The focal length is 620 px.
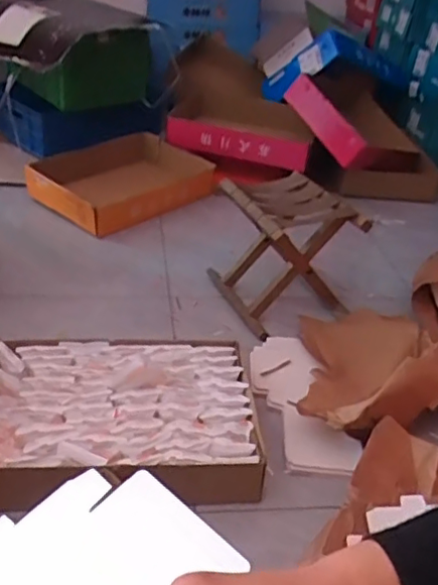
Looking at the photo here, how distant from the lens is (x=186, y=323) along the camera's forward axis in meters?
1.41

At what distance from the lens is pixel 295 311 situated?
158.4 cm

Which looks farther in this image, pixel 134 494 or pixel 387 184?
pixel 387 184

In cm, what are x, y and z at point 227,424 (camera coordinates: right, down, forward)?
(1.3, 21.9, 101.9)

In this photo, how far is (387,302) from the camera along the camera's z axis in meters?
1.59

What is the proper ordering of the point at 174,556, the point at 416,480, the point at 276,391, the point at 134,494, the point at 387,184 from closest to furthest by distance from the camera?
the point at 174,556, the point at 134,494, the point at 416,480, the point at 276,391, the point at 387,184

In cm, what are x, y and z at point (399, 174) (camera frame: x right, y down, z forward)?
(57.4, -37.3, 201.0)

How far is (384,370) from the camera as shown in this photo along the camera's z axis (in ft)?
4.24

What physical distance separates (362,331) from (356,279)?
0.25m

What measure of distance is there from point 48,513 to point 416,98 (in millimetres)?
2248

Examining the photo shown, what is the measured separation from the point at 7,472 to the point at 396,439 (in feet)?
2.06

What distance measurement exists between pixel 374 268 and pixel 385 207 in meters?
0.48

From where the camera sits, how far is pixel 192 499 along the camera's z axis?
99.2 cm

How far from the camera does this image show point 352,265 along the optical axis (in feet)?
5.20

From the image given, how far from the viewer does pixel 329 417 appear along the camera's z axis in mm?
1044

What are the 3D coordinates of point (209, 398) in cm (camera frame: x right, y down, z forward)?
(-1.6, 18.4, 106.2)

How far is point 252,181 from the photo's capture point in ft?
6.92

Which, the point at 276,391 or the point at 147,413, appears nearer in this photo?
the point at 147,413

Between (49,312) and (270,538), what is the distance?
71.9 cm

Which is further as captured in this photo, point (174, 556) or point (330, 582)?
point (174, 556)

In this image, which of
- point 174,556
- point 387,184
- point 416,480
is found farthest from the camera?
point 387,184

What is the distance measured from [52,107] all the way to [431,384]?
61.17 inches

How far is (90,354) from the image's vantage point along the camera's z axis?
3.699 ft
